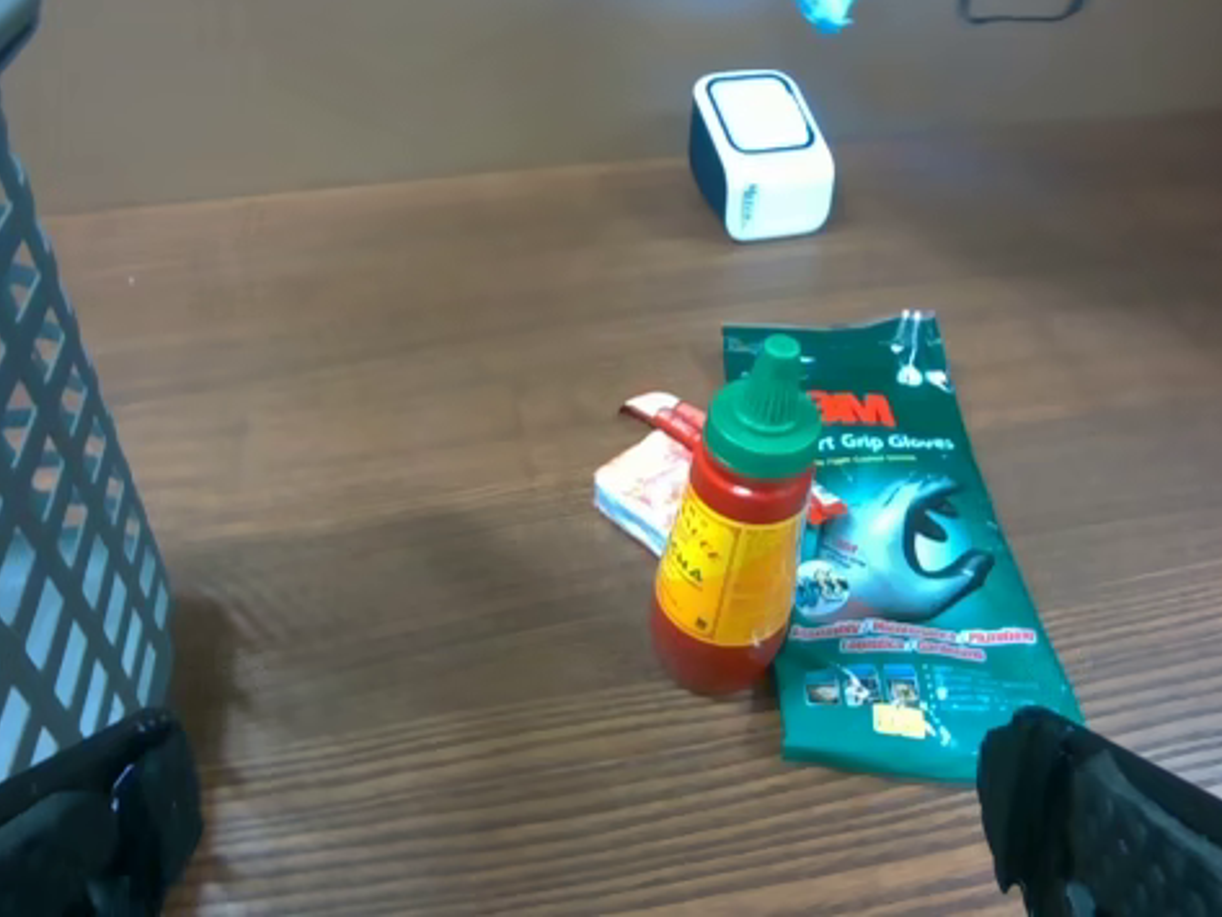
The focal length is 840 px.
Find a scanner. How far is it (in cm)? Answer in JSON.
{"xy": [763, 156], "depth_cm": 63.0}
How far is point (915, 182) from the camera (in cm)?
73.5
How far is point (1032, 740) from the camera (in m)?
0.090
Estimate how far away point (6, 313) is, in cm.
23.9
